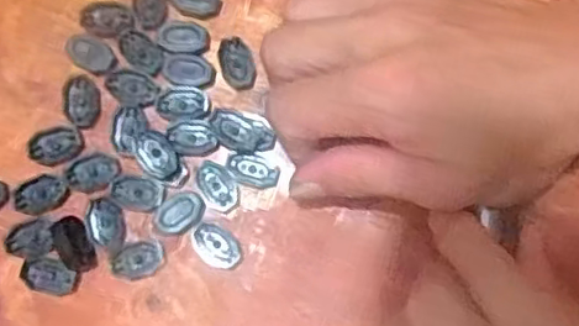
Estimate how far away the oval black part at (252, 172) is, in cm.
32.0
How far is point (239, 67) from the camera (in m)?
0.326
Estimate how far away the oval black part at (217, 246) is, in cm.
31.3
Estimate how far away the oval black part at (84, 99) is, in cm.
32.2
